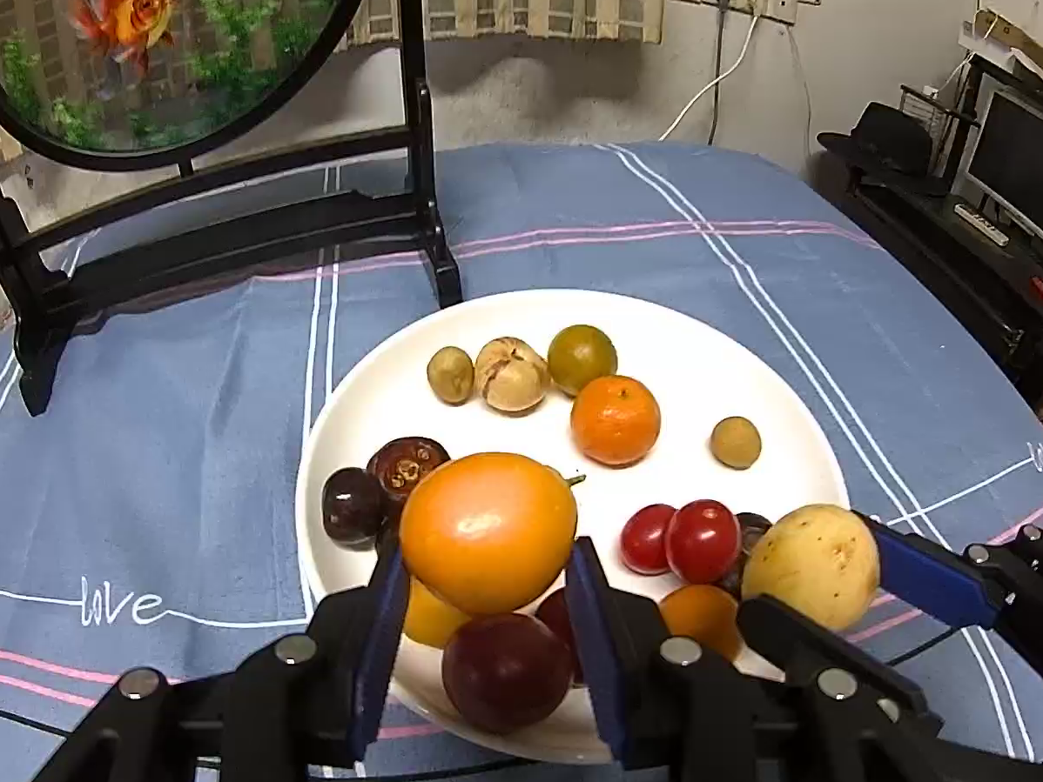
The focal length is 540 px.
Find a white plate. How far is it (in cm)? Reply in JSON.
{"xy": [701, 377], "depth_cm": 28.5}
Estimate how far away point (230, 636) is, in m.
0.203
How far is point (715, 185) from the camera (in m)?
0.457
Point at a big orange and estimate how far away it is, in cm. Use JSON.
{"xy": [487, 526], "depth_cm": 10.1}
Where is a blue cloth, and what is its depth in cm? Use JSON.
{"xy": [105, 534], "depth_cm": 22.9}
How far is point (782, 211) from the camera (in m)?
0.429
